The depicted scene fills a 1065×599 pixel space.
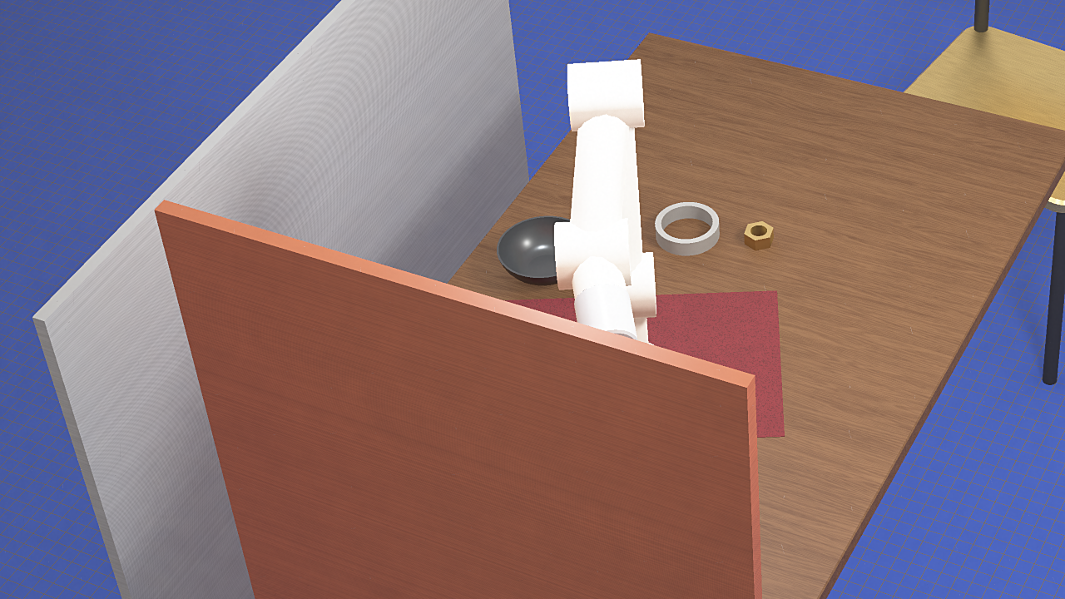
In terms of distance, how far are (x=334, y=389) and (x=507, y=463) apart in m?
0.233

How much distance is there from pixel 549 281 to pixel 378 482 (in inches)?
23.54

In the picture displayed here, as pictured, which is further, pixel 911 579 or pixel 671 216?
pixel 911 579

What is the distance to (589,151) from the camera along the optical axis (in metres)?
2.886

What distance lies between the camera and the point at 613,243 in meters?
2.872

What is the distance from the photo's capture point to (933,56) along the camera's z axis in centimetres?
521.3

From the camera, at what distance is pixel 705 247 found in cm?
333.3

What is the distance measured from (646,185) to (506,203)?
660mm

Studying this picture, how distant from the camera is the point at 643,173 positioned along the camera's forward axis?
348.6 centimetres

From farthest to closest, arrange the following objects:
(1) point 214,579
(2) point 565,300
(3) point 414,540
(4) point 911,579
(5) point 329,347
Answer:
(4) point 911,579 → (1) point 214,579 → (2) point 565,300 → (3) point 414,540 → (5) point 329,347

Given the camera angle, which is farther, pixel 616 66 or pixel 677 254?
pixel 677 254

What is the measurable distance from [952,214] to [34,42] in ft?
9.619

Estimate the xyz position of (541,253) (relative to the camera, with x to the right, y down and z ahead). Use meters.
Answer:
(0.013, -0.068, 3.362)

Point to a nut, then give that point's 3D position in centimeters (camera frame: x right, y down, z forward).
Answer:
(755,238), at (32.4, -8.9, 332.0)

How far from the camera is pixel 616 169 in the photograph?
9.481ft

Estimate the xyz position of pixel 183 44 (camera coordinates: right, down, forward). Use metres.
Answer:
(-0.845, -0.617, 5.516)

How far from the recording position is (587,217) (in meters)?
2.884

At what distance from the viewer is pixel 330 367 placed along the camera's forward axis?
2666 millimetres
